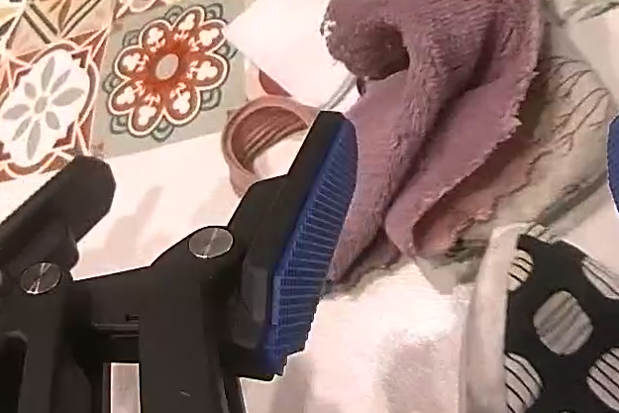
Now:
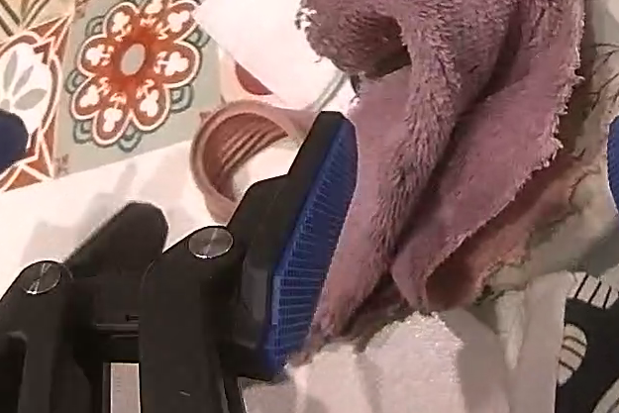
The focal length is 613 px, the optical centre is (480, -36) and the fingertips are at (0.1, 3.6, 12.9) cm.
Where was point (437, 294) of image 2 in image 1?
[420, 240]
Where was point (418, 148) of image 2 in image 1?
[412, 120]
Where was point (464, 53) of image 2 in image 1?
[450, 55]
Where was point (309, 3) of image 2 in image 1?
[331, 16]
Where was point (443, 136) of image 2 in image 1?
[431, 113]
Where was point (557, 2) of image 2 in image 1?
[522, 22]
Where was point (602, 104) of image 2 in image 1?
[556, 101]
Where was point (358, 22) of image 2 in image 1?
[369, 31]
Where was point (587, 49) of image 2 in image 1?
[545, 59]
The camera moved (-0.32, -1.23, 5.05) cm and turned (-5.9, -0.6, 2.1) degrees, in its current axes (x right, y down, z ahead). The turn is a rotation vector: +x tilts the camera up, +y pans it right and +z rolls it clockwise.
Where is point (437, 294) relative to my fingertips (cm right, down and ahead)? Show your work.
Match in image 1: (420, 240)
Lens distortion: significant, but it mostly cancels in the depth
Corrected for the turn = (420, 240) rotated by (5.9, 0.6, -2.1) degrees = (437, 169)
Disparity in y = 169 - 294 = -125 px
Pixels from centre = 169 - (-36) = 205 px
Depth = (focal length * move down - pixels from centre * move ahead) / disparity = (613 * (-1.23) - 205 * 5.05) / (-125) = (-753.99 - 1035.25) / (-125) = -1789.24 / (-125) = 14.3 cm
Right of the camera: about -1.1 cm
Down from the camera: about 8.6 cm
Offset = (right, down, depth) - fingertips = (-1.1, 8.6, 14.3) - (0.1, 3.6, 12.9) = (-1.2, 5.0, 1.4) cm
If I closed now, would that point be between the fingertips? no
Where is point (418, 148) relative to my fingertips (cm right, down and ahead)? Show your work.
Match in image 1: (412, 120)
Lens distortion: small
Corrected for the turn = (412, 120) rotated by (5.9, 0.6, -2.1) degrees = (424, 56)
Disparity in y = 56 - 148 = -92 px
Pixels from centre = 56 - (-36) = 92 px
Depth = (focal length * move down - pixels from centre * move ahead) / disparity = (613 * (-1.23) - 92 * 5.05) / (-92) = (-753.99 - 464.6) / (-92) = -1218.59 / (-92) = 13.2 cm
Right of the camera = (x - centre x) * depth / focal length = (418 - 480) * 13.2 / 613 = -1.3 cm
Down from the camera = (y - centre y) * depth / focal length = (148 - (-36)) * 13.2 / 613 = 4.0 cm
Offset = (right, down, depth) - fingertips = (-1.3, 4.0, 13.2) - (0.1, 3.6, 12.9) = (-1.4, 0.4, 0.3) cm
If I closed now, would that point be between the fingertips? yes
